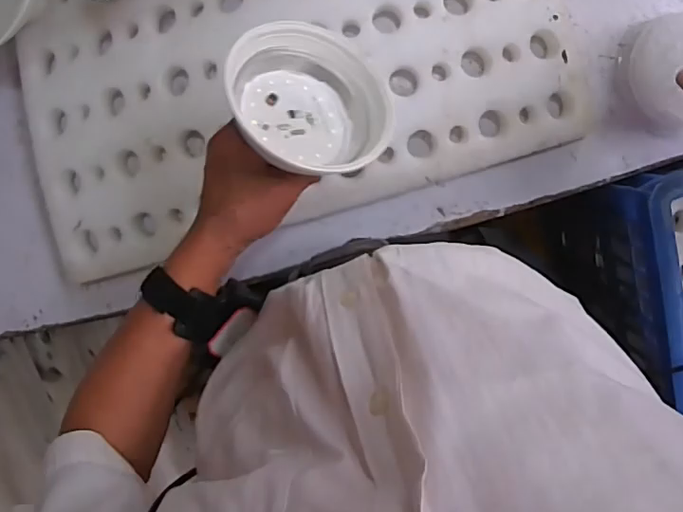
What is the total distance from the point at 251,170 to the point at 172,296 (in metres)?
0.104

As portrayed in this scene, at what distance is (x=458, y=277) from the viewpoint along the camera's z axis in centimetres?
35.3

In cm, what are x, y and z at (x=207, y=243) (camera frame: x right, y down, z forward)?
(-9.3, -0.6, 39.6)

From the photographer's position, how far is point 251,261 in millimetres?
577

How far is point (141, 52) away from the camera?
1.698 ft

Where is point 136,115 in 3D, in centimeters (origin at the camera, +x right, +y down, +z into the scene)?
(-20.2, -12.4, 52.9)

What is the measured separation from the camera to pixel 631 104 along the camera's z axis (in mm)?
534

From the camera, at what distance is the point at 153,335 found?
38.3cm

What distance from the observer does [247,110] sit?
1.220 ft

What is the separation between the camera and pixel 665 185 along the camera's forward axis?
465 millimetres

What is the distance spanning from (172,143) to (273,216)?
18.7cm

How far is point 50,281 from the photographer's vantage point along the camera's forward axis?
593 mm

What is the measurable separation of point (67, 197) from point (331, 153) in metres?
0.317

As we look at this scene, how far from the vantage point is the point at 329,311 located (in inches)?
12.96

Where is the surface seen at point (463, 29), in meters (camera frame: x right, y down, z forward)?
(0.110, -0.208, 0.500)

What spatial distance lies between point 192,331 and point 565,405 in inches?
10.52
